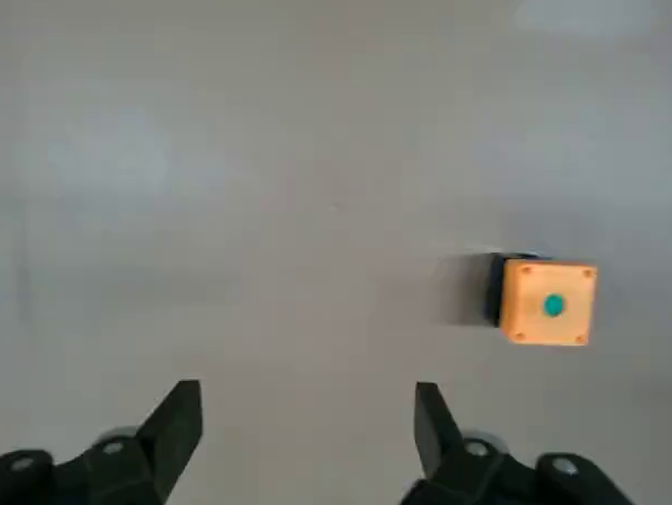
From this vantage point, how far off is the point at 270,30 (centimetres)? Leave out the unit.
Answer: 44.3
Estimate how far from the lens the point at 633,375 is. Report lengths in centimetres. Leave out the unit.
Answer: 49.1
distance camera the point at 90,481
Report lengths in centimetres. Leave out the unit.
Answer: 8.9
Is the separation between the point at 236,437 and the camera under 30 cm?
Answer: No.
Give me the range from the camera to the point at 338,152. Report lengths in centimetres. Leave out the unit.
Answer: 46.0
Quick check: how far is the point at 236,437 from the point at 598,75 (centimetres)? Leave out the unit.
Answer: 56.9
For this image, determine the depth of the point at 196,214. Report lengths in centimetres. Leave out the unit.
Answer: 47.3
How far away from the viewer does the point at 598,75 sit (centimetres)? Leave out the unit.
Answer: 44.3
